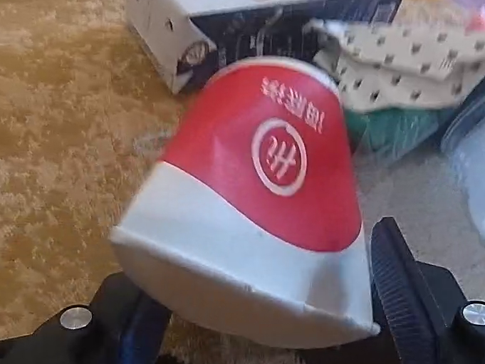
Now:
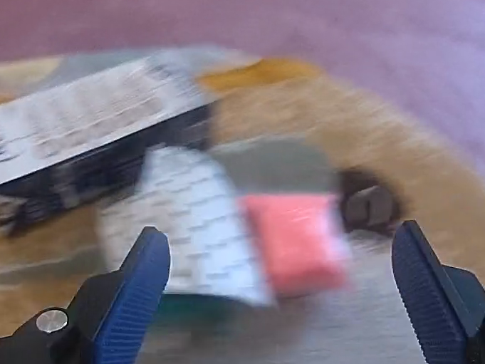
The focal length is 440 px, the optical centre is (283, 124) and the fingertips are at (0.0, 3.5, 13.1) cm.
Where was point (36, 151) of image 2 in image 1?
out of view
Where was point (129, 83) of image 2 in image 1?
out of view
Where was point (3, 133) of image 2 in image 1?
out of view
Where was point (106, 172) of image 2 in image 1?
[294, 37]
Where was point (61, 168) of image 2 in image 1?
[273, 13]
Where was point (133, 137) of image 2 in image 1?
[336, 1]
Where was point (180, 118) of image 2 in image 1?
out of view
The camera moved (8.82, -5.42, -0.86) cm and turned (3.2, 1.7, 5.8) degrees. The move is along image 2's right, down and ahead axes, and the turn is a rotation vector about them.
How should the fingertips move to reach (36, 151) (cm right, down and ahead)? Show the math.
Same point in image 1: out of view, so can't triangulate
Estimated depth ≈ 18.2 cm
Right of the camera ≈ -11.5 cm
Down from the camera ≈ 1.3 cm
Offset = (right, down, depth) - fingertips = (-11.5, 1.3, 18.2) - (0.0, 3.5, 13.1) = (-11.5, -2.2, 5.1) cm
Is that point where the fingertips would close? no
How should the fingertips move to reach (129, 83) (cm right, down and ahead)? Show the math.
Same point in image 1: out of view, so can't triangulate
Estimated depth ≈ 22.9 cm
Right of the camera ≈ -8.4 cm
Down from the camera ≈ -2.2 cm
Offset = (right, down, depth) - fingertips = (-8.4, -2.2, 22.9) - (0.0, 3.5, 13.1) = (-8.4, -5.7, 9.8) cm
Is that point where the fingertips would close? no
